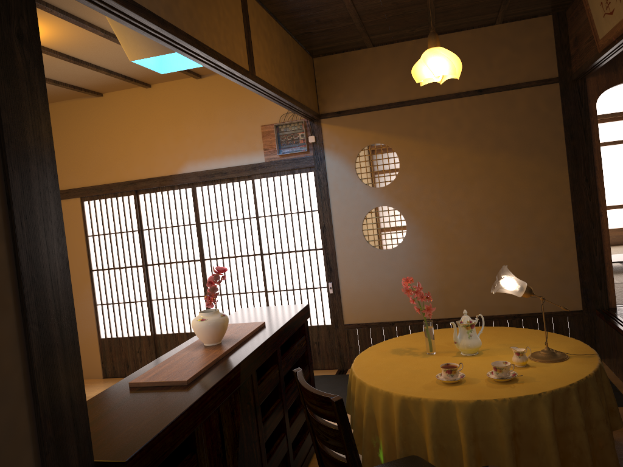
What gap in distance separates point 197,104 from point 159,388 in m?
3.83

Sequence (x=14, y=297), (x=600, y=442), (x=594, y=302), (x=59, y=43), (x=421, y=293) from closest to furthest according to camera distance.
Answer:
(x=14, y=297)
(x=600, y=442)
(x=421, y=293)
(x=59, y=43)
(x=594, y=302)

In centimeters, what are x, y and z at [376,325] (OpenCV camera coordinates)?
(63, 103, 517)

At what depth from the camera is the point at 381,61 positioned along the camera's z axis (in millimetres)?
5037

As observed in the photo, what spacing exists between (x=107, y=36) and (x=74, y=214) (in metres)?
2.58

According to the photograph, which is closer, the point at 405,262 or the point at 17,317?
the point at 17,317

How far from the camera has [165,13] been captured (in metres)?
2.31

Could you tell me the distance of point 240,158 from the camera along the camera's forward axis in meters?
5.41

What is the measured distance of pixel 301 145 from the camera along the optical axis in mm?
5245

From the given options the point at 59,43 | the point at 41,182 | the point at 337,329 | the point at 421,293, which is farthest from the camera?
the point at 337,329

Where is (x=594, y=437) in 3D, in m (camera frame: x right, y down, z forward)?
(1.32, 1.02, 2.51)

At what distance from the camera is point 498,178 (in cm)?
485

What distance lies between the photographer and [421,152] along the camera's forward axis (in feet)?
16.4

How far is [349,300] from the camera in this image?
5231 millimetres

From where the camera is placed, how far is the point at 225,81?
541cm

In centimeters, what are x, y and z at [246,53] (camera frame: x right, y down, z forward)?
(-40, -101, 329)

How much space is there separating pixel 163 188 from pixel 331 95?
2027mm

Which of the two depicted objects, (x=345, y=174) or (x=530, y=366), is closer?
(x=530, y=366)

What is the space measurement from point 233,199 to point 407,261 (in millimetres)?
3312

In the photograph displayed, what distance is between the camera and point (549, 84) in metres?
4.71

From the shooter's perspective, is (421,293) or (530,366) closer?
(530,366)

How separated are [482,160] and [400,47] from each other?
1284 millimetres

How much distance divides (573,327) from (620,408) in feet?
3.72
